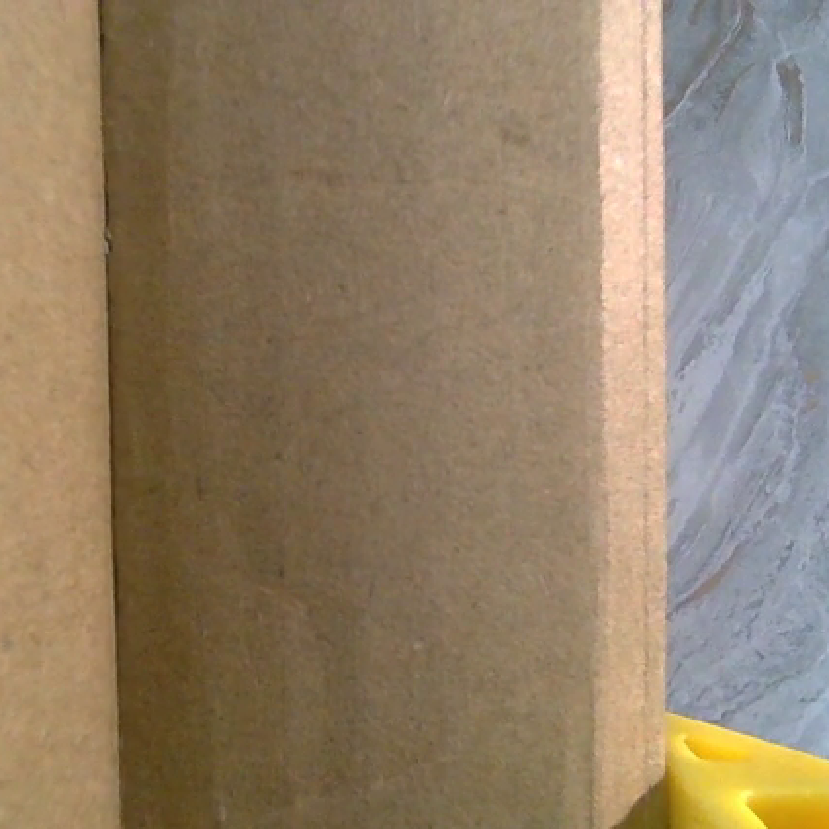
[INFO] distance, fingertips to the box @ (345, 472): 0.046 m
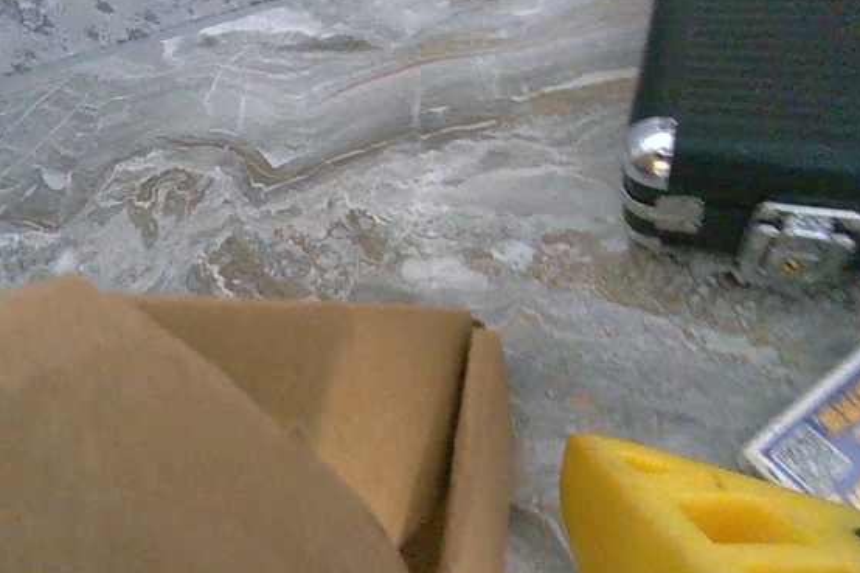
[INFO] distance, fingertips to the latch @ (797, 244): 0.152 m
